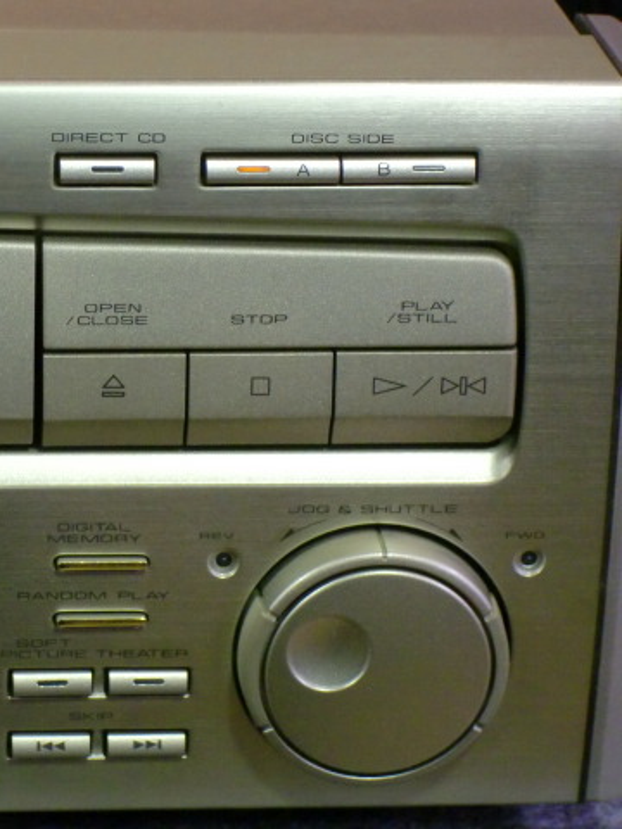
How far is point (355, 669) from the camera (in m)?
0.567
